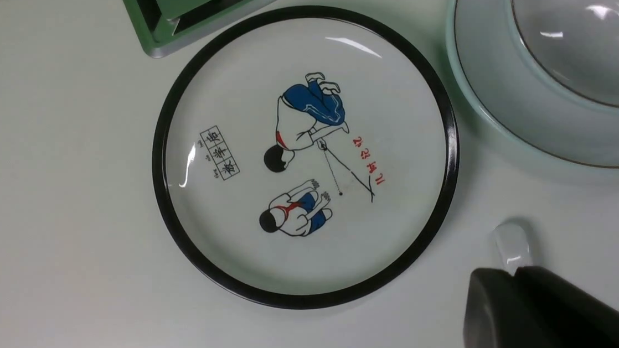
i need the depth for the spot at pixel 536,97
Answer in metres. roughly 0.302 m
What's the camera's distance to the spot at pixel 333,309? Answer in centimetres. roughly 30.6 cm
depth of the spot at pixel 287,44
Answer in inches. roughly 12.9 in
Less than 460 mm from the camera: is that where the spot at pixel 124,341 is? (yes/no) yes
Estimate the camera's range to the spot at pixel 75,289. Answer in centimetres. roughly 33.2 cm
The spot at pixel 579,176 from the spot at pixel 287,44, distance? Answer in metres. roughly 0.198 m
